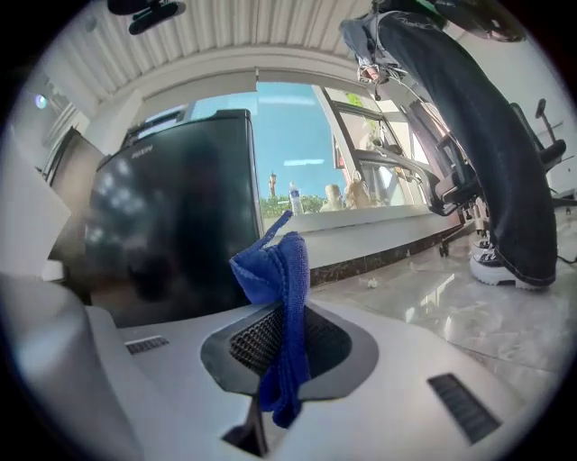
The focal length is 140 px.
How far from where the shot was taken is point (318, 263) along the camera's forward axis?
69.7 cm

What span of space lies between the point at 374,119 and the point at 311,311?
255.8 cm

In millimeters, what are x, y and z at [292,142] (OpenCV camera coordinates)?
(13, -1014, 1383)

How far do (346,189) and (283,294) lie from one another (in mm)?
980

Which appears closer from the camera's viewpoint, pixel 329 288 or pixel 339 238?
pixel 329 288

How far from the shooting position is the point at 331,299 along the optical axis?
1.622ft

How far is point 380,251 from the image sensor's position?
0.765 meters

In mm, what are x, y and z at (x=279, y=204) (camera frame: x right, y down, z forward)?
(-112, -246, 1215)

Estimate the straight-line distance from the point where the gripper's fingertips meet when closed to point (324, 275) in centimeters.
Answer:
64.1

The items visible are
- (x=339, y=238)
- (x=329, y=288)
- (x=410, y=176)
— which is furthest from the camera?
(x=410, y=176)

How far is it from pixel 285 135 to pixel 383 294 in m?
1.708

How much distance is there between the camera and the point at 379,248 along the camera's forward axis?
76.5cm

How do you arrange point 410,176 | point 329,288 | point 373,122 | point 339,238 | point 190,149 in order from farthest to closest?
point 373,122 → point 410,176 → point 339,238 → point 329,288 → point 190,149

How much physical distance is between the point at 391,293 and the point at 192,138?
67.9cm

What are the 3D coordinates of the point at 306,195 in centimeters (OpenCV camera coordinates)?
(15.3, -35.7, 131.1)

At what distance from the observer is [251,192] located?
0.617ft

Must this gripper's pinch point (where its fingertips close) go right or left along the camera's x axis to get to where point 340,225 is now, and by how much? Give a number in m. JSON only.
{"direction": "right", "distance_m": 0.281}

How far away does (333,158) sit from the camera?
145.5 centimetres

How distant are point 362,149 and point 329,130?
584 mm

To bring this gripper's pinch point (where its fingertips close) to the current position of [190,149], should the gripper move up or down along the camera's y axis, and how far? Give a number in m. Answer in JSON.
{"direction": "up", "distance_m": 0.181}

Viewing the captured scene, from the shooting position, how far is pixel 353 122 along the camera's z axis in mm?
1492

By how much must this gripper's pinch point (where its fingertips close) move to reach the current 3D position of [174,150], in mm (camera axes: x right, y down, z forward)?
(-178, -182, 50)

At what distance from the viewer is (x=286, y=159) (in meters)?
1.327

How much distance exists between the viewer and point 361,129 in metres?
1.514

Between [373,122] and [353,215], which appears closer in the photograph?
[353,215]

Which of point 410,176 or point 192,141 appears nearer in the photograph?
point 192,141

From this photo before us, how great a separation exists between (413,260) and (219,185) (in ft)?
3.407
